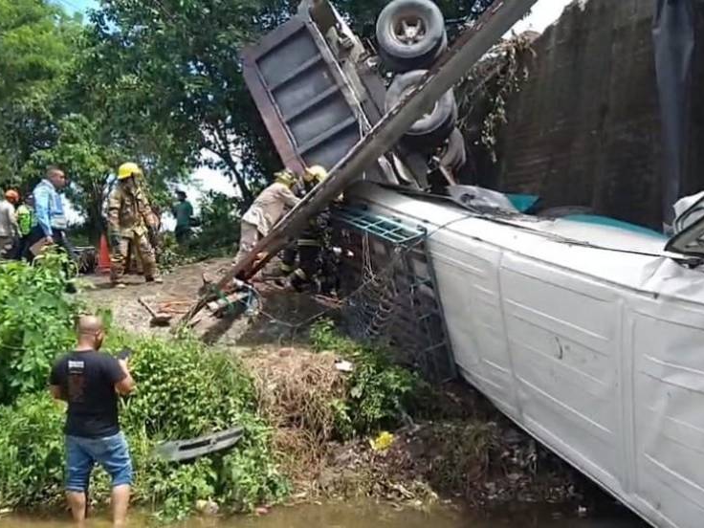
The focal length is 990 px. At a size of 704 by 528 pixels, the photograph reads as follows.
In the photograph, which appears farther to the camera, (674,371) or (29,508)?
(29,508)

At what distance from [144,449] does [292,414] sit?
1.02 m

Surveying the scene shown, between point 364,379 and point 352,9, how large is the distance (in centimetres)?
733

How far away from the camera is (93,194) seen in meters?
22.6

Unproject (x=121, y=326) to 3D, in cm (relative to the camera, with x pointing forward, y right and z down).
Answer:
(829, -192, 52)

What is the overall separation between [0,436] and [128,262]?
12.7 ft

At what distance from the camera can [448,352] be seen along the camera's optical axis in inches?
267

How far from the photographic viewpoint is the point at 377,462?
20.8ft

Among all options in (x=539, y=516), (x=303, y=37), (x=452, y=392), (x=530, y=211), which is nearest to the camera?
(x=539, y=516)

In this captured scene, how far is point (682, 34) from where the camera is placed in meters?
8.12

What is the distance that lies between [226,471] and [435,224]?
2.16 m

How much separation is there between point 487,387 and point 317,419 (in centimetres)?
117

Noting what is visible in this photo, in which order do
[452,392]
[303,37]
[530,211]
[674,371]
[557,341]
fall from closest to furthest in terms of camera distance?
[674,371], [557,341], [452,392], [530,211], [303,37]

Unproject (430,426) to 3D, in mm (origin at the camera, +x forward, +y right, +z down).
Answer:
(6574, 524, 1076)

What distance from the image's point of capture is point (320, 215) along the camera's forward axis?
8.65 meters

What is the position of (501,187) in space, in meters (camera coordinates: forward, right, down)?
(11.65, 1.76, -0.91)

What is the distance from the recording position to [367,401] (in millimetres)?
6675

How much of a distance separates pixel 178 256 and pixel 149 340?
16.1 ft

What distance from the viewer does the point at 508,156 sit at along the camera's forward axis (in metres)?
11.7

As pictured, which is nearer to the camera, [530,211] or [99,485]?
[99,485]

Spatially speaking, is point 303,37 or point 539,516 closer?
point 539,516

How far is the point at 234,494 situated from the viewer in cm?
592

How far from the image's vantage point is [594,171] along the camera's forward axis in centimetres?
1073
